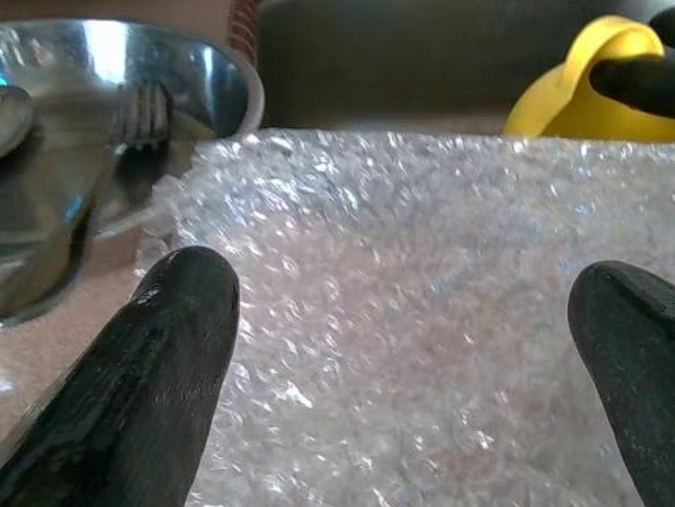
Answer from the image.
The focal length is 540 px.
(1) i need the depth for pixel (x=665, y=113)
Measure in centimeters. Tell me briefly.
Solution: Relative to the camera, pixel (x=665, y=113) sits at a depth of 17.0 centimeters.
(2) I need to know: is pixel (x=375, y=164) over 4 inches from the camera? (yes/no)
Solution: Yes
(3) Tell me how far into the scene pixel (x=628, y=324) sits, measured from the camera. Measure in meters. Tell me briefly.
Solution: From the lens, pixel (x=628, y=324) is about 0.080 meters away.
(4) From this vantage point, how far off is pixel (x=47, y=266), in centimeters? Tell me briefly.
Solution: Relative to the camera, pixel (x=47, y=266) sits at a depth of 15.4 centimeters.
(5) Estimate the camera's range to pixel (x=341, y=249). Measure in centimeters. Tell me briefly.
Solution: From where the picture was taken, pixel (x=341, y=249) is about 13.5 centimeters away.
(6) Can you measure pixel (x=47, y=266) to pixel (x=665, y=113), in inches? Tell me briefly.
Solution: From pixel (x=47, y=266) to pixel (x=665, y=113) it is 7.9 inches.
